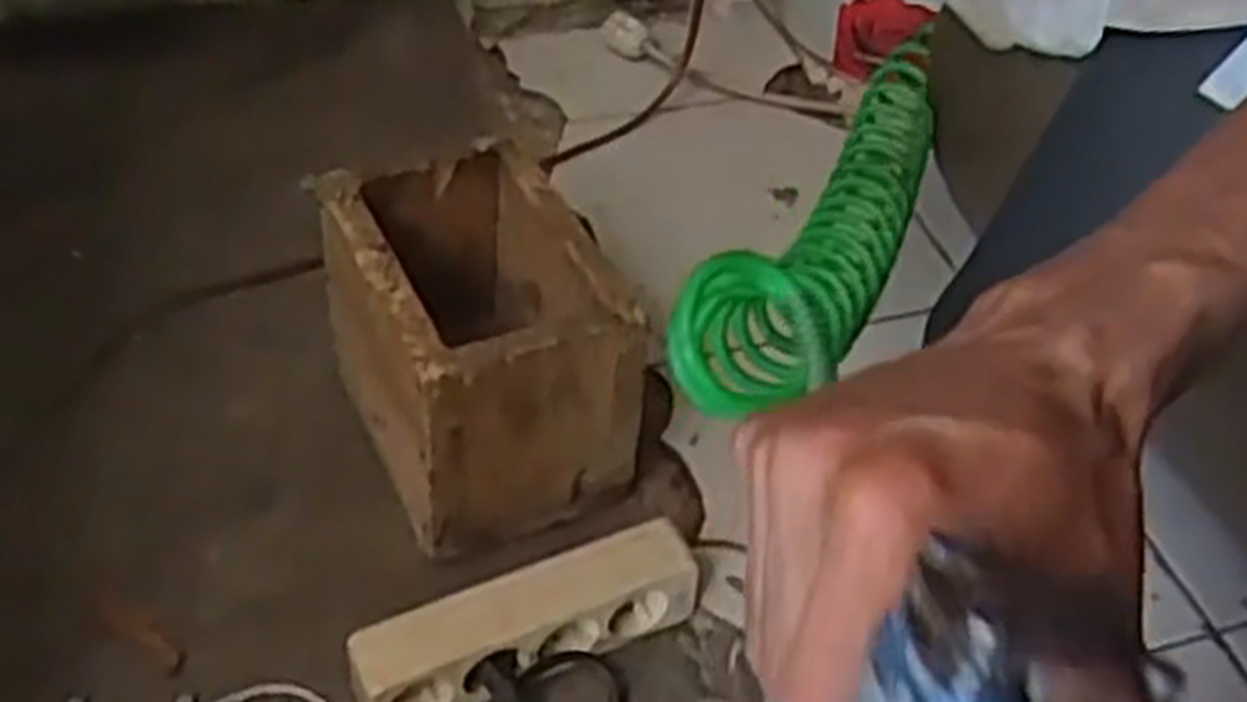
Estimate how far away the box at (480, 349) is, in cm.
84.7
